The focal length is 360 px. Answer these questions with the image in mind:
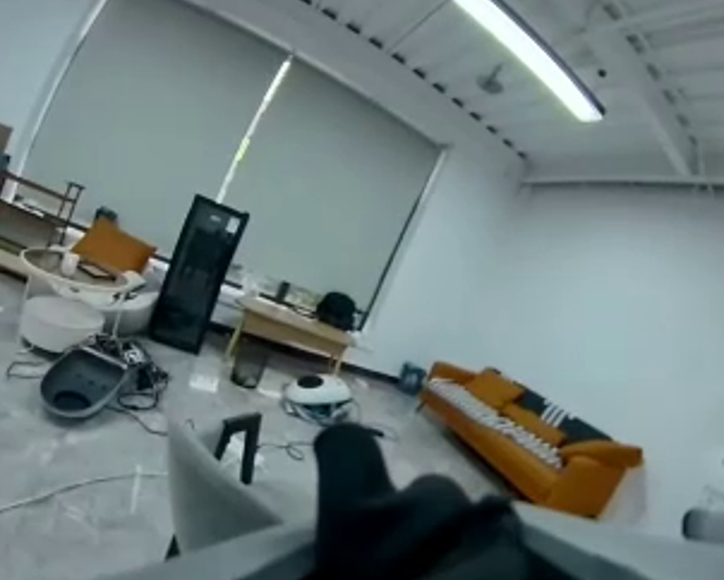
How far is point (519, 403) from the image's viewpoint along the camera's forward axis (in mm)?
2658

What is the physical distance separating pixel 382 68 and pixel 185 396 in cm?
300.9

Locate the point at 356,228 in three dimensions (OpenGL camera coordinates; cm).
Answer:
(-6.1, 58.7, -348.2)

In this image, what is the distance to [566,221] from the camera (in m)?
3.049

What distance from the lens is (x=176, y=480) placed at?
36.7 cm

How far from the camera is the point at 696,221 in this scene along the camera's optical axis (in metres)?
1.958

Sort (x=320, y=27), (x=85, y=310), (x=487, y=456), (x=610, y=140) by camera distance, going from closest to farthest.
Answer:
(x=85, y=310), (x=487, y=456), (x=610, y=140), (x=320, y=27)

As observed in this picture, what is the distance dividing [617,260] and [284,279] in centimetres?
288.0

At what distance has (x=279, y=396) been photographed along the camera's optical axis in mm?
2348

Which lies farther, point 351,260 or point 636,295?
point 351,260

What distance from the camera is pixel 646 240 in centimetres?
228.7

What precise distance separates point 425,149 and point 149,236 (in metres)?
2.653

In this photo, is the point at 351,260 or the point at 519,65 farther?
the point at 351,260

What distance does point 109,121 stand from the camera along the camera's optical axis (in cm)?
261.4

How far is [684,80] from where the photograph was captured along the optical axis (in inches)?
59.76

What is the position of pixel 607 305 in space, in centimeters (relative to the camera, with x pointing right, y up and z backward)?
(187.8, -8.8, -240.2)

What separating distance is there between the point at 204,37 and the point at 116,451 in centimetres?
313.7

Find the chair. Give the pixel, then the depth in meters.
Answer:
(207, 468), 0.326 meters
